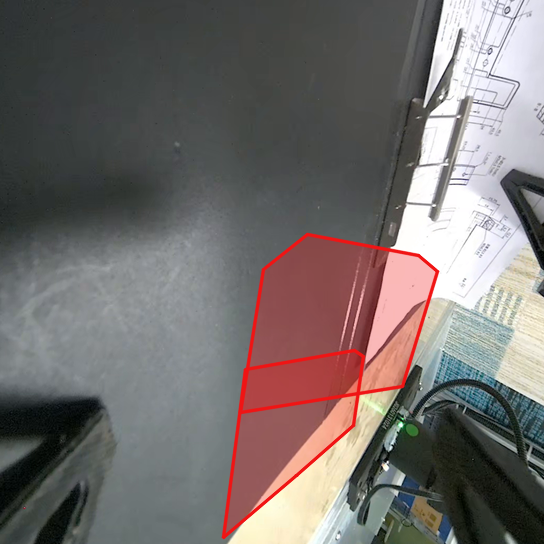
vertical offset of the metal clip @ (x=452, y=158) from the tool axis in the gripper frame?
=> Up: 1.8 cm.
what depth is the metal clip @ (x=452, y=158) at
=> 24.5 cm.
